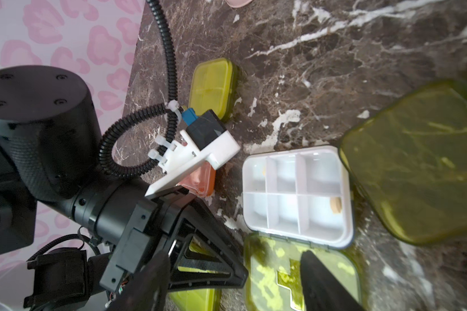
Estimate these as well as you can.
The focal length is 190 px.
Would moving the gripper left in the camera's view bring it closer to the olive translucent lid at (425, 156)?
[a] yes
[b] no
b
If the lime-lidded pillbox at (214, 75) and the olive translucent lid traded places, would the olive translucent lid end up to the left or right of the lime-lidded pillbox?
[a] left
[b] right
a
First claim: the lime-lidded pillbox is nearer the camera than the olive translucent lid. Second claim: the olive translucent lid is nearer the camera than the lime-lidded pillbox. Which is false, the first claim or the second claim?
[a] the first claim
[b] the second claim
a
